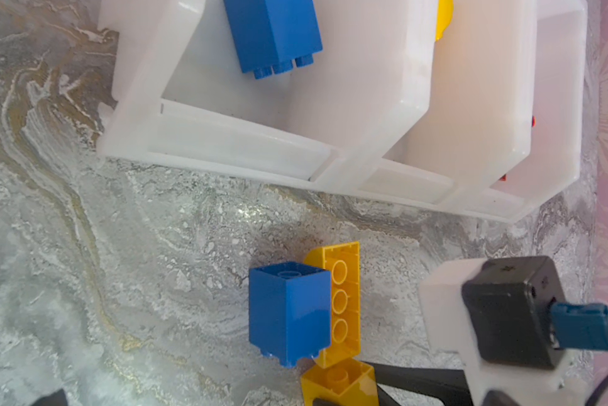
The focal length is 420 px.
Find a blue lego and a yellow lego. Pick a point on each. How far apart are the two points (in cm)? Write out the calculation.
Blue lego: at (288, 288), depth ≈ 21.0 cm
Yellow lego: at (338, 260), depth ≈ 25.3 cm
Difference across the image ≈ 3.2 cm
Depth difference = 25.3 - 21.0 = 4.3 cm
Straight-line distance = √(difference across the image² + depth difference²) = √(3.2² + 4.3²) = 5.4 cm
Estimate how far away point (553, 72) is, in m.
0.361
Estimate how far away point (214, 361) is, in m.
0.219
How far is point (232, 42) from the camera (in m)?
0.222
